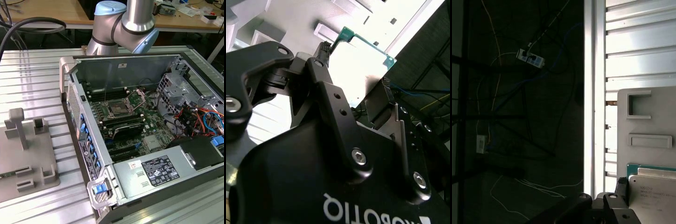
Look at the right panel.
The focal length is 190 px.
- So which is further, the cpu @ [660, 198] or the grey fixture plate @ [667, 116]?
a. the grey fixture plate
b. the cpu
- a
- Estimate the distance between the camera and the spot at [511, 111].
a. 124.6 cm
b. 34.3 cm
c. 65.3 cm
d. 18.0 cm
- a
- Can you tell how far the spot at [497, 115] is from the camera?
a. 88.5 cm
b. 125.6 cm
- b
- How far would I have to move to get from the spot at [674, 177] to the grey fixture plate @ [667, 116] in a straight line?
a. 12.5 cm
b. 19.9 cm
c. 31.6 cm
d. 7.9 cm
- a
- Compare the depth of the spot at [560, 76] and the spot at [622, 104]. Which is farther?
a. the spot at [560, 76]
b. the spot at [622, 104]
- a
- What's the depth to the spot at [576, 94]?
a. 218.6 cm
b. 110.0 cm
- b
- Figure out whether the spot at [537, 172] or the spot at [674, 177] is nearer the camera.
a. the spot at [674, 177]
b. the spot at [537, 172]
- a
